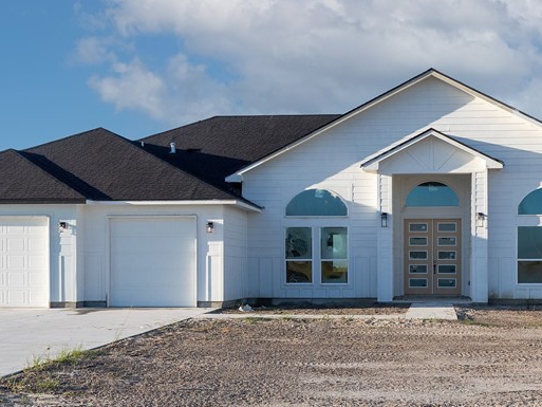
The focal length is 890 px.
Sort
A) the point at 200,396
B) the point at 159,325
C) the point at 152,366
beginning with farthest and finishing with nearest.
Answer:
the point at 159,325
the point at 152,366
the point at 200,396

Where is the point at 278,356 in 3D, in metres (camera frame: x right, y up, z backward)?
(0.11, -2.37, -13.64)

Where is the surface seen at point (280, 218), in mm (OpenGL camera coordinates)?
(274, -420, -24947)

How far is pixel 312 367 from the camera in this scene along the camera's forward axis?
1250 cm

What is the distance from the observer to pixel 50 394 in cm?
996

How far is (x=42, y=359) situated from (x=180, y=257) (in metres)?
10.8

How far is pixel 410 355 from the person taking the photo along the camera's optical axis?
45.3ft

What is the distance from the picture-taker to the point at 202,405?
379 inches

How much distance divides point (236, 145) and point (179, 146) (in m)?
1.83

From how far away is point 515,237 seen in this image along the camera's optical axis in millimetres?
23903

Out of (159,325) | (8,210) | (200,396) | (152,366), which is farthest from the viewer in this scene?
(8,210)

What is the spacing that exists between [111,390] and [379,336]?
7153 millimetres

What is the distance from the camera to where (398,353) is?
14063 millimetres

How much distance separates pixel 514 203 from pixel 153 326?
1109 centimetres

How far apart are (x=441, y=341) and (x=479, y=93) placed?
10458 mm

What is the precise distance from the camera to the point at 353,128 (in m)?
24.8

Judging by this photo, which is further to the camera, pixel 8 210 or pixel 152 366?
pixel 8 210

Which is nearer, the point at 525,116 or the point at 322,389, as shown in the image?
the point at 322,389

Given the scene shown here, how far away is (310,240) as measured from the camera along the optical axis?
81.5 feet

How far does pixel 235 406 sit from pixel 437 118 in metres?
16.4

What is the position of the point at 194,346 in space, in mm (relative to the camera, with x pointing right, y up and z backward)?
(-1272, -2391, -14880)

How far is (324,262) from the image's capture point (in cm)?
2465

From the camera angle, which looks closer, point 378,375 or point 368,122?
point 378,375
